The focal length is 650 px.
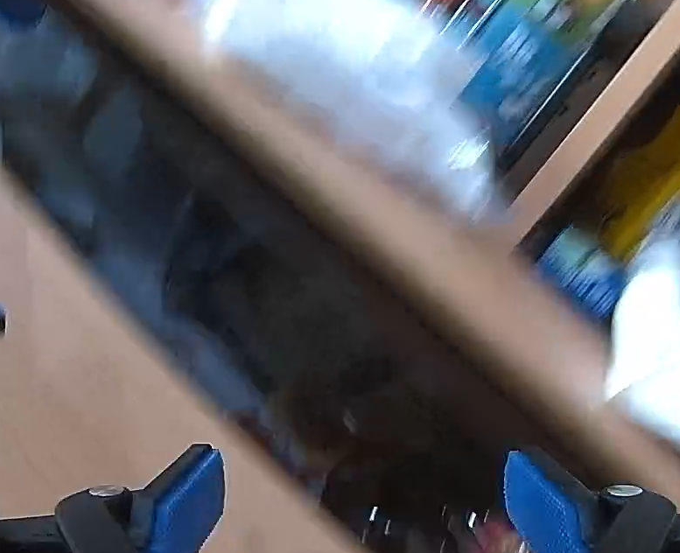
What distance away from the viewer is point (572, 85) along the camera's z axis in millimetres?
414

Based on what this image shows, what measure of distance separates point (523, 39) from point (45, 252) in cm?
33.9

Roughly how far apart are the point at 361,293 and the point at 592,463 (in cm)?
12.8

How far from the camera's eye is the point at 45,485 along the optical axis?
0.398 metres

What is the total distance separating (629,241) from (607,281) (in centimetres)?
8.7

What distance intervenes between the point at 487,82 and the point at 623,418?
268mm

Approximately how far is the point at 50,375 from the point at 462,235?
26.4 centimetres

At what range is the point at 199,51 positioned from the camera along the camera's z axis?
276mm

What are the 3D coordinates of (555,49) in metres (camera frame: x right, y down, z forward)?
(0.146, -0.157, 0.409)

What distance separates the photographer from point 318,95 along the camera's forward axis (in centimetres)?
26.9

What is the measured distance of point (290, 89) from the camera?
0.268m

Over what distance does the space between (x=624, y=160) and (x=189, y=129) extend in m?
0.296

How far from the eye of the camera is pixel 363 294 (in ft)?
0.979

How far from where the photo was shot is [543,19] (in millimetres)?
406

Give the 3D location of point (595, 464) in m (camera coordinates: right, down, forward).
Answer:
(0.104, 0.076, 0.243)

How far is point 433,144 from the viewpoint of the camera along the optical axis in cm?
28.4

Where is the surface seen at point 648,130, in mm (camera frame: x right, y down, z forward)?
(220, -106, 421)

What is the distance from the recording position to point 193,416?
338 mm
